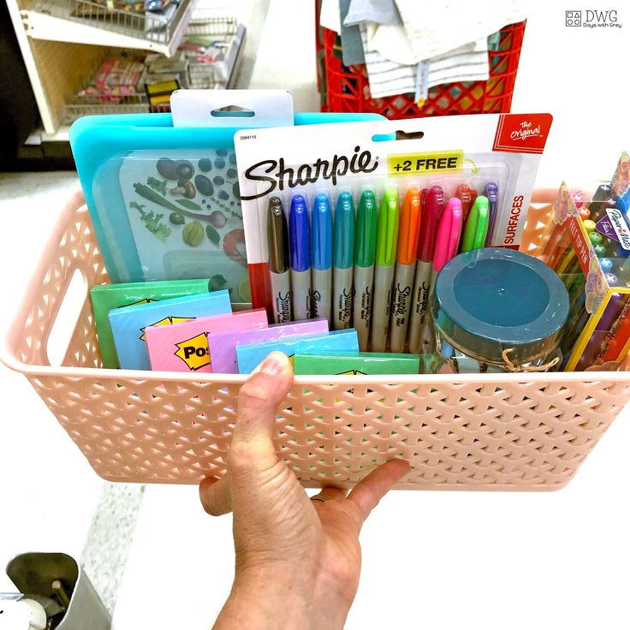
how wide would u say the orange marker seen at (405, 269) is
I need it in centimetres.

1.3 centimetres

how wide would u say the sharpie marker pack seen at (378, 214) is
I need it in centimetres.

20.6 centimetres

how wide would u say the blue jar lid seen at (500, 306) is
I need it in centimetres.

8.2 centimetres

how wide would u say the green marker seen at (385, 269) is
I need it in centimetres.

1.3 centimetres

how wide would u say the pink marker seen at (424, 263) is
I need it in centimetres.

1.0 centimetres

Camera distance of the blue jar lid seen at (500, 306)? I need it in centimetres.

55.7 centimetres

